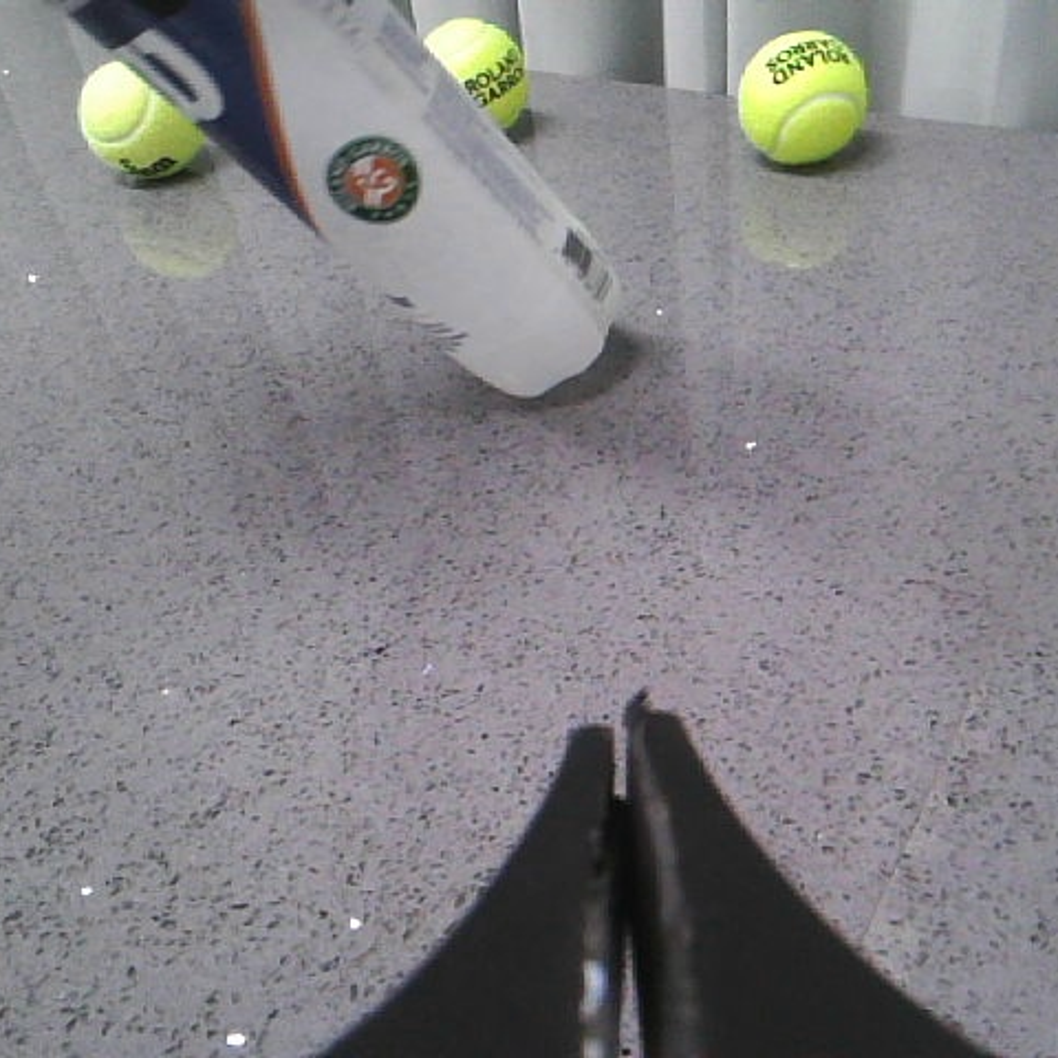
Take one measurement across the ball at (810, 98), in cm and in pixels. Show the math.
Physical size ≈ 6.6 cm
Opposite edges: (739, 98), (867, 98)
Apparent size = 867 − 739 = 128 px
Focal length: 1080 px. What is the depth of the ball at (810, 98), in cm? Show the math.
Distance from the camera = focal length × physical size / apparent size = 1080 × 6.6 / 128 = 55.7 cm
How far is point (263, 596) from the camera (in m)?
0.361
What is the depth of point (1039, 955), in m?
0.247
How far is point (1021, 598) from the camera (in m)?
0.333
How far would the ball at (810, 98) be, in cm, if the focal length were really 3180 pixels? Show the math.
Distance from the camera = focal length × physical size / apparent size = 3180 × 6.6 / 128 = 164.0 cm
